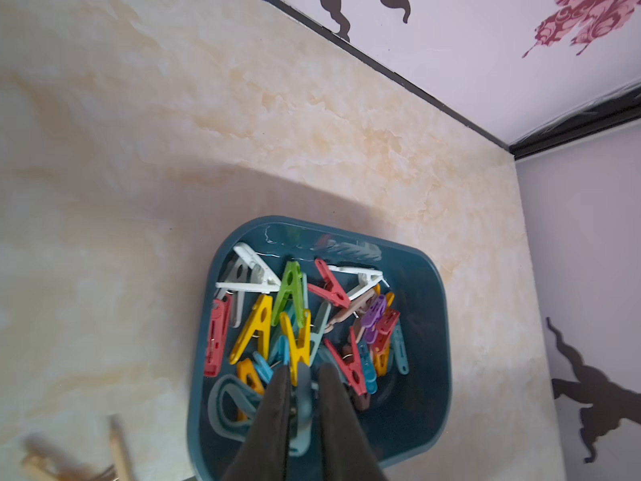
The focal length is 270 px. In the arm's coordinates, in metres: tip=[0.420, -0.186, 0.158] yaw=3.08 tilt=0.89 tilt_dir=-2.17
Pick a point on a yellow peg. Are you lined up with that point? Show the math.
Yellow peg: at (259, 318)
Where the gripper would land if lowered straight down: (299, 384)
Gap right in the image ≈ 0.040 m (measured parallel to the ground, though from here the point appears left of the landing spot)
Gap up in the image ≈ 0.018 m
Image right, in the arm's axes = (cos(yaw), sin(yaw)) = (cos(3.08), sin(3.08)) = (-0.998, 0.062)
Image up, in the arm's axes = (-sin(yaw), cos(yaw)) = (-0.062, -0.998)
Move = gap right × image right + gap up × image up = 0.040 × (-0.998, 0.062) + 0.018 × (-0.062, -0.998) = (-0.041, -0.015) m
Target = tip + move = (0.420, -0.186) + (-0.041, -0.015) = (0.379, -0.201) m
Distance to move = √((-0.041)² + (-0.015)²) = 0.044 m
Lined up (within 0.02 m)? 0.044 ≥ 0.02, so no
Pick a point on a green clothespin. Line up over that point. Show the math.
Green clothespin: at (291, 286)
Where the gripper would land if lowered straight down: (299, 384)
Gap right in the image ≈ 0.067 m (measured parallel to the ground, though from here the point appears left of the landing spot)
Gap up in the image ≈ 0.043 m
Image right, in the arm's axes = (cos(yaw), sin(yaw)) = (cos(3.08), sin(3.08)) = (-0.998, 0.062)
Image up, in the arm's axes = (-sin(yaw), cos(yaw)) = (-0.062, -0.998)
Move = gap right × image right + gap up × image up = 0.067 × (-0.998, 0.062) + 0.043 × (-0.062, -0.998) = (-0.070, -0.039) m
Target = tip + move = (0.420, -0.186) + (-0.070, -0.039) = (0.350, -0.225) m
Distance to move = √((-0.070)² + (-0.039)²) = 0.080 m
Lined up already (within 0.02 m)? 0.080 ≥ 0.02, so no
